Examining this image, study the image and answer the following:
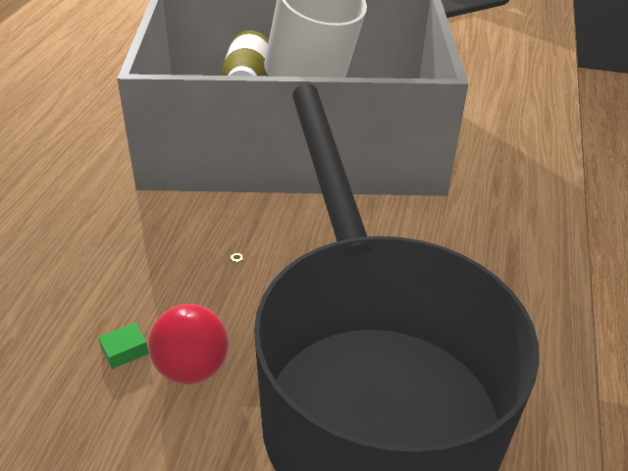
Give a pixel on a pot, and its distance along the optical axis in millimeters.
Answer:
[387,345], 545 millimeters

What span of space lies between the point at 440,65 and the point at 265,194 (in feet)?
0.692

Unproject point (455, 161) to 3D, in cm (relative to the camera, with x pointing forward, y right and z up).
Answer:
(73.9, 14.4, 7.5)

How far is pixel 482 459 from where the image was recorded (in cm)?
40.3

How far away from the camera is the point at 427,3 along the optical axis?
768 mm

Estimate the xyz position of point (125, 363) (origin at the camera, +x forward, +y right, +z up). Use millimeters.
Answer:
(529, -140, -95)

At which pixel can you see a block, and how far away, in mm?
[124,345], 525 mm

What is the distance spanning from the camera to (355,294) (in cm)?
53.1

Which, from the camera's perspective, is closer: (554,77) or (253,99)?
(253,99)

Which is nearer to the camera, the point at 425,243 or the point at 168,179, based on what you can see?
the point at 425,243

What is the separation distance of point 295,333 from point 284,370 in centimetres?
3.0

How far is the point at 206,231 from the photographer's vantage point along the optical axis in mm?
646

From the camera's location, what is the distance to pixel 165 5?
76.7 cm

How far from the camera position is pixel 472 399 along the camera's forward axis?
0.510m

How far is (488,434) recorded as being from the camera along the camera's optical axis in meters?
0.384

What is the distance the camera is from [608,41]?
2.538 meters

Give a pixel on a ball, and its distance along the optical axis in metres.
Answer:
[188,343], 0.481 metres

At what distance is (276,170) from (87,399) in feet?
0.904

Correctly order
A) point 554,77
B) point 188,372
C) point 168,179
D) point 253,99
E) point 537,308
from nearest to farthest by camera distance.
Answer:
point 188,372 → point 537,308 → point 253,99 → point 168,179 → point 554,77

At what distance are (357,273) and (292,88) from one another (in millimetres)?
190
